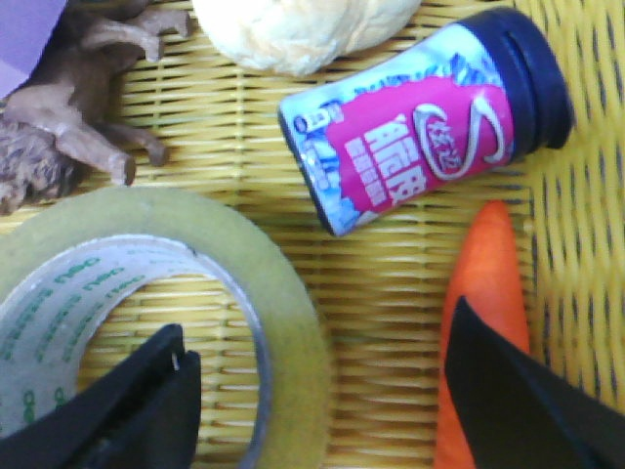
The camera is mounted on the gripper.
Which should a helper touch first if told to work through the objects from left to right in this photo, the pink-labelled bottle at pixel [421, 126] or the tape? the tape
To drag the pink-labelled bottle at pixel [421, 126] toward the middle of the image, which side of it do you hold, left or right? left
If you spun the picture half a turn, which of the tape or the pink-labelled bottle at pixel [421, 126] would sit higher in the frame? the tape
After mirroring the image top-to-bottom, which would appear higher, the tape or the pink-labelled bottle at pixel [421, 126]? the tape
